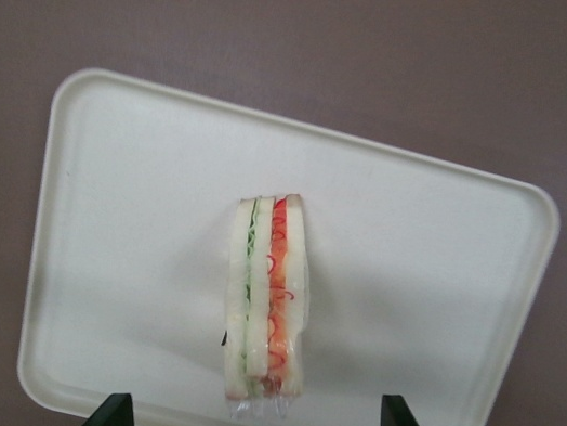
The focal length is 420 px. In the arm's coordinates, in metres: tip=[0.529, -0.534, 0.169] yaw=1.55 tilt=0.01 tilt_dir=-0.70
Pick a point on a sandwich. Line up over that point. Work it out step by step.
Sandwich: at (268, 298)
Going straight down, the gripper lands at: (271, 332)
Error right in the image ≈ -0.001 m
Error up in the image ≈ 0.016 m
Image right, in the arm's axes = (cos(yaw), sin(yaw)) = (cos(1.55), sin(1.55)) = (0.021, 1.000)
Image up, in the arm's axes = (-sin(yaw), cos(yaw)) = (-1.000, 0.021)
Move = error right × image right + error up × image up = -0.001 × (0.021, 1.000) + 0.016 × (-1.000, 0.021) = (-0.016, -0.001) m
Goal = tip + move = (0.529, -0.534) + (-0.016, -0.001) = (0.513, -0.535) m
Length of the move = √((-0.016)² + (-0.001)²) = 0.016 m
Already lined up (within 0.02 m)? 0.016 < 0.02, so yes
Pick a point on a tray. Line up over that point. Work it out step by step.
Tray: at (139, 217)
Going straight down, the gripper lands at: (271, 332)
Error right in the image ≈ -0.103 m
Error up in the image ≈ 0.063 m
Image right, in the arm's axes = (cos(yaw), sin(yaw)) = (cos(1.55), sin(1.55)) = (0.021, 1.000)
Image up, in the arm's axes = (-sin(yaw), cos(yaw)) = (-1.000, 0.021)
Move = error right × image right + error up × image up = -0.103 × (0.021, 1.000) + 0.063 × (-1.000, 0.021) = (-0.065, -0.102) m
Goal = tip + move = (0.529, -0.534) + (-0.065, -0.102) = (0.464, -0.636) m
Length of the move = √((-0.065)² + (-0.102)²) = 0.121 m
Already lined up (within 0.02 m)? 0.121 ≥ 0.02, so no
